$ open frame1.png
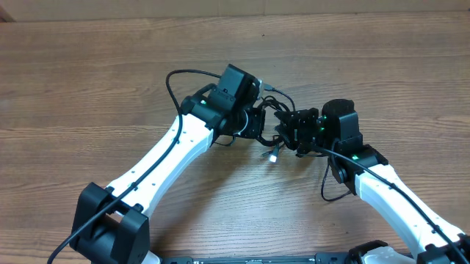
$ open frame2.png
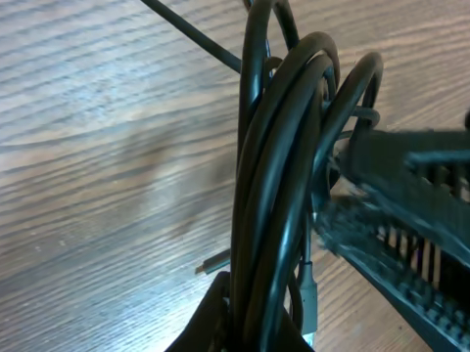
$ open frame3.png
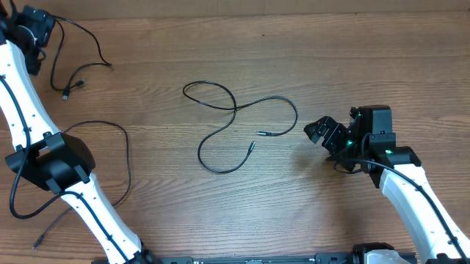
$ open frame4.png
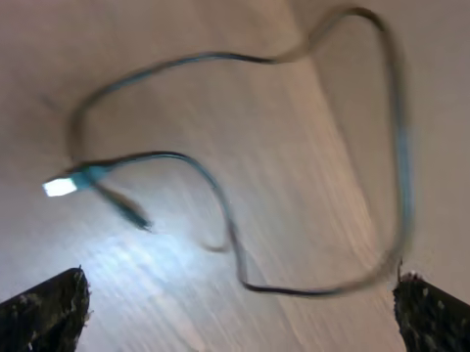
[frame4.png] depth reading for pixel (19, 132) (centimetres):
24.8
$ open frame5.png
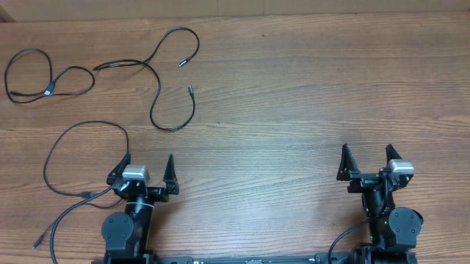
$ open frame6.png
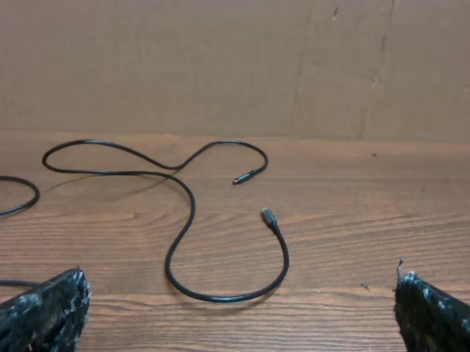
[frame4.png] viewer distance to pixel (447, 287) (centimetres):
36.2
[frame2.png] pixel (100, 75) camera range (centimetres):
20.1
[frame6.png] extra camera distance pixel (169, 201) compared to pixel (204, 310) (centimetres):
14.3
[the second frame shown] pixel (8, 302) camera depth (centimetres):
19.1
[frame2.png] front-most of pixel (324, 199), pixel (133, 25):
pixel (324, 199)
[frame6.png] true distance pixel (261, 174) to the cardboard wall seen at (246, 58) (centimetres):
21.4
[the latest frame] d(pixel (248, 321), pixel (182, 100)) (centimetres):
42.6
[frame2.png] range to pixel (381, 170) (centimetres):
8.4
